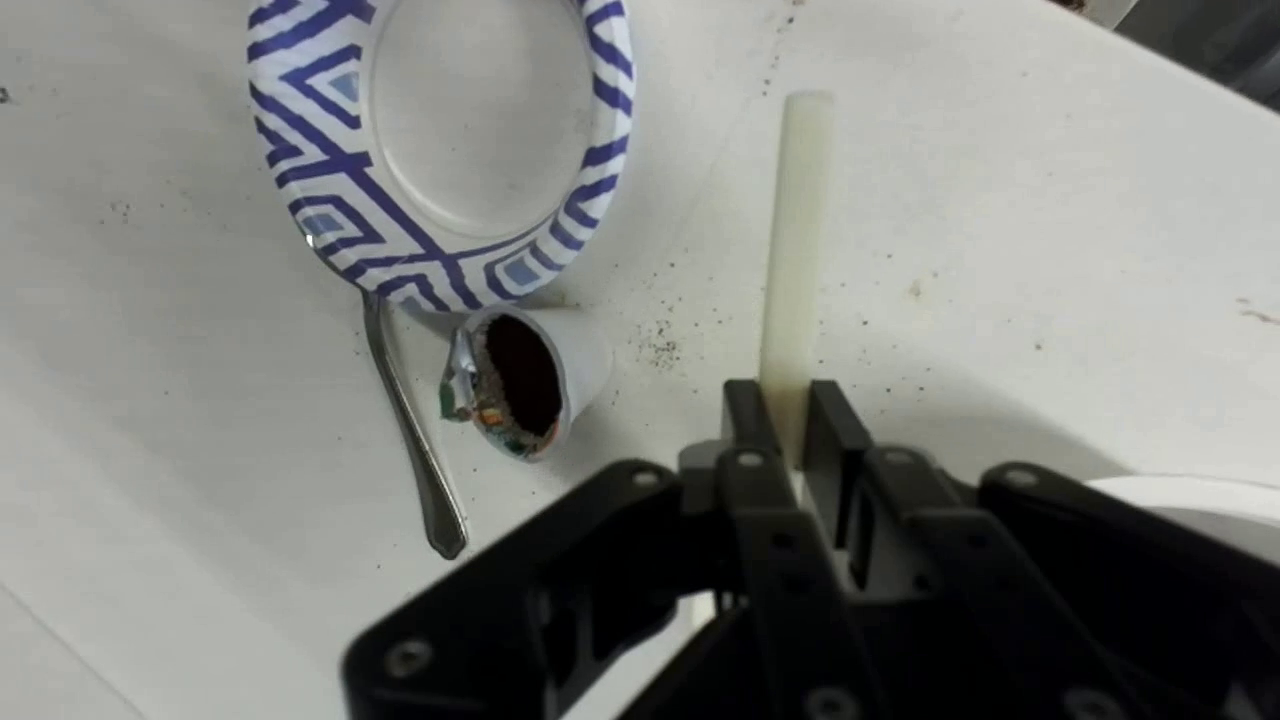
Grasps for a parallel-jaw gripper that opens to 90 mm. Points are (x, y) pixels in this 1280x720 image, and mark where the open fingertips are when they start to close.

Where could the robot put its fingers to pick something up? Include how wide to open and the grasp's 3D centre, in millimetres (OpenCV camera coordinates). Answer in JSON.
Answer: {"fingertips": [[514, 464], [529, 288]], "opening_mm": 66, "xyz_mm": [-43, 6, 253]}

